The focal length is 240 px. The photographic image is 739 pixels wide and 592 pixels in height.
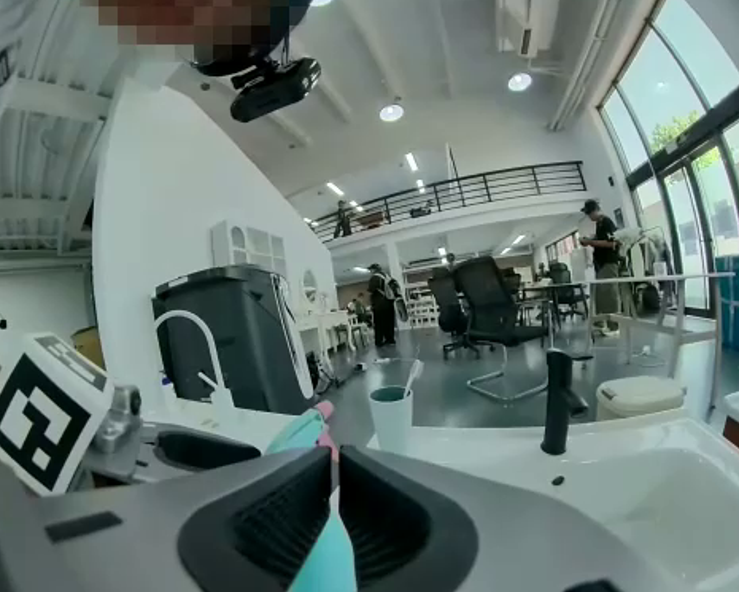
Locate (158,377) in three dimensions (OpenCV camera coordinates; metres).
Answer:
(-0.952, 0.342, 0.794)

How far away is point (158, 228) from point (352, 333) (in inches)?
129.54

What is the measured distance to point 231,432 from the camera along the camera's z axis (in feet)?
1.527

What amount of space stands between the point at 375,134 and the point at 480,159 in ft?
7.944

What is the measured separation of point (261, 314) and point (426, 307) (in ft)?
15.557

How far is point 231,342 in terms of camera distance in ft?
2.849

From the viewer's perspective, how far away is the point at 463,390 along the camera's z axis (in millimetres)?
1651

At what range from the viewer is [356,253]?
5.993 m

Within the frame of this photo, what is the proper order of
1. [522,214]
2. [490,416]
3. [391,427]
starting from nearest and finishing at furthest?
[391,427] → [490,416] → [522,214]

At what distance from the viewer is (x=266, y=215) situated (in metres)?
2.982

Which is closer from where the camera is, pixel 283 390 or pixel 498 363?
pixel 283 390

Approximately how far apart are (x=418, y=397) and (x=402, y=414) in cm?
147.3

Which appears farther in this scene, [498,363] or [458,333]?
[458,333]

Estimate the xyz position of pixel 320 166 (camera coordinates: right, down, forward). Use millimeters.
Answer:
(-1158, -3268, 5672)

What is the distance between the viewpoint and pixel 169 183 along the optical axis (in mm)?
1674

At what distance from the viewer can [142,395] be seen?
705 mm

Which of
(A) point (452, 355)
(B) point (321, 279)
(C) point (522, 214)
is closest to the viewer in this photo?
(A) point (452, 355)

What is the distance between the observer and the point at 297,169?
18.716 ft

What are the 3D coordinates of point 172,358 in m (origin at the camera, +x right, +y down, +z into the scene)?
(-0.922, 0.269, 0.876)

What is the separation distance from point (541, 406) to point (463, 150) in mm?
5724

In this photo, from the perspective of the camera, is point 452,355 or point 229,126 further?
point 229,126

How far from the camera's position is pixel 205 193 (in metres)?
2.078

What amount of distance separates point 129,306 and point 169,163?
5.922 ft
